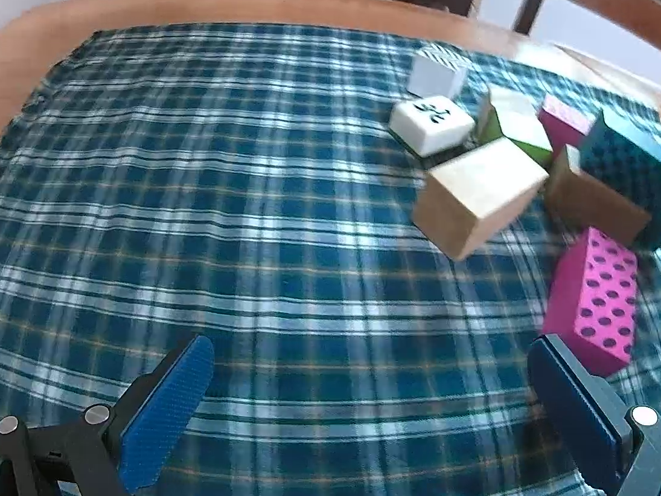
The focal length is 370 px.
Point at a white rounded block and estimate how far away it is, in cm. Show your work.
Pixel: (430, 125)
Edges: (405, 100), (455, 145)
Apparent size = sqrt((455 - 405)^2 + (145 - 100)^2) = 67 px
Actual size: about 3.7 cm
Depth = focal length * actual size / apparent size = 370 * 3.7 / 67 = 20.4 cm
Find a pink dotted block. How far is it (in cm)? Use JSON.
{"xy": [591, 305], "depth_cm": 11.8}
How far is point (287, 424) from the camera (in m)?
0.102
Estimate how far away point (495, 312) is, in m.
0.144
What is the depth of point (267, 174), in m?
0.170
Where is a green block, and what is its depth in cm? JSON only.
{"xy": [504, 122], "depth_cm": 18.8}
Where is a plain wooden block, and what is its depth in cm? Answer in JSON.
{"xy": [471, 196], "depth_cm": 14.1}
